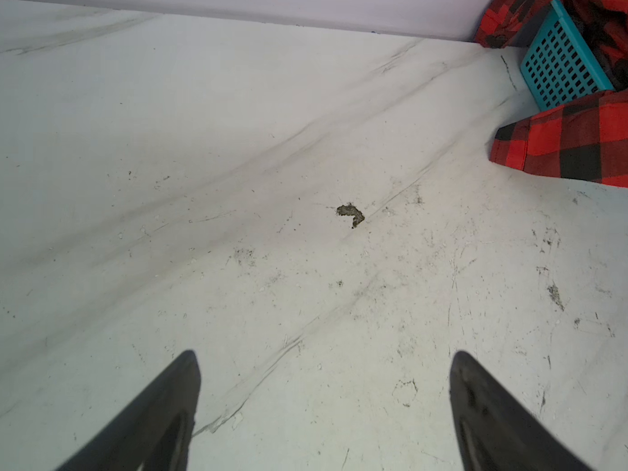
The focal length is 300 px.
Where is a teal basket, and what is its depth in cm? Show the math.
Position in the image: (562, 71)
Endpoints: (525, 80), (585, 42)
Span in pixels = √((585 - 525)² + (80 - 42)²) = 71 px
True span ≈ 10.0 cm
Distance = focal length · true span / span in pixels = 300 · 10.0 / 71 = 42.3 cm
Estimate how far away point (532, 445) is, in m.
0.061
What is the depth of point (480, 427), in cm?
7.8
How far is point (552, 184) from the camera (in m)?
0.421
